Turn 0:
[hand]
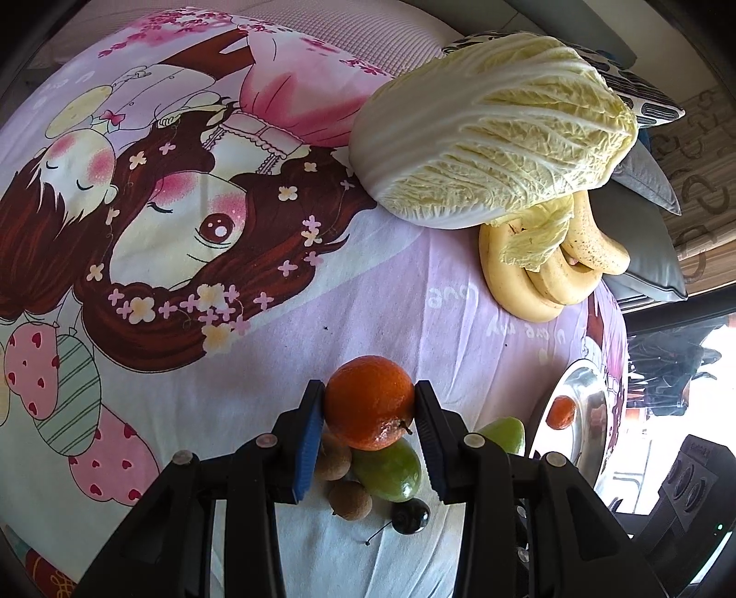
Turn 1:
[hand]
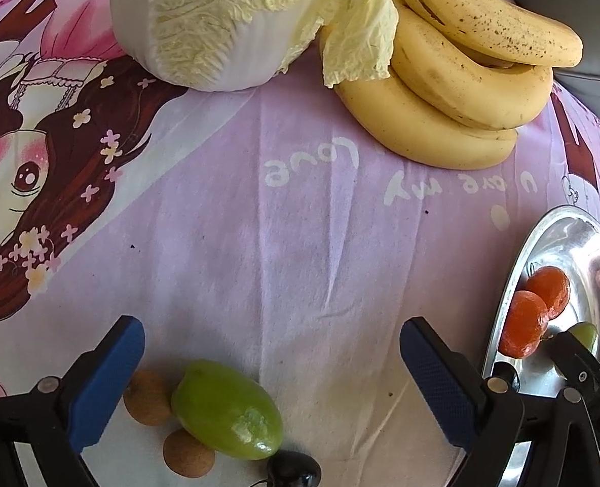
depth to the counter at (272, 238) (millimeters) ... 145
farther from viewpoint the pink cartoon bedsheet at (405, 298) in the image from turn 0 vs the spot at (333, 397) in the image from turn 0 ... pink cartoon bedsheet at (405, 298) in the image from turn 0
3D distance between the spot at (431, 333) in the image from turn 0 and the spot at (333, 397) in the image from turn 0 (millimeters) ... 100
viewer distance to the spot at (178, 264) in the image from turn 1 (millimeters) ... 136
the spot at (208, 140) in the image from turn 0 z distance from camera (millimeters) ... 136
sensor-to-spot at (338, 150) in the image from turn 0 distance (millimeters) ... 188
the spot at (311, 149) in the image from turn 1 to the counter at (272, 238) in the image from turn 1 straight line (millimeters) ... 52
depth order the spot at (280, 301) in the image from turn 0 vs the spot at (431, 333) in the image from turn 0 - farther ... spot at (431, 333) in the image from turn 0
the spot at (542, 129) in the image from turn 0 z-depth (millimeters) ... 79
